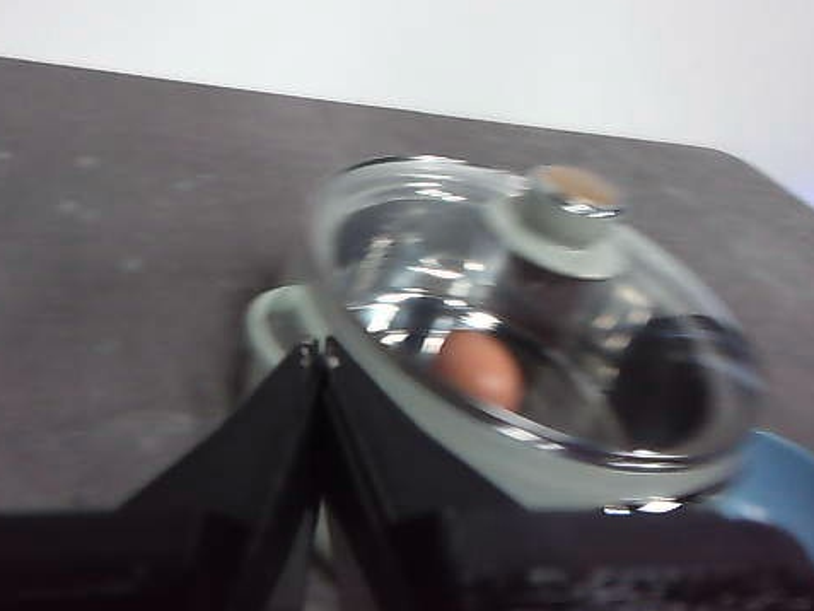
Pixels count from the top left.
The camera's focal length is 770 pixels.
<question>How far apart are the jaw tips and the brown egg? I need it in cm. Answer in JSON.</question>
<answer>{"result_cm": 29.4}</answer>
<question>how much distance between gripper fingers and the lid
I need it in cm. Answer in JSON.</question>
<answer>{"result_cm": 25.0}</answer>
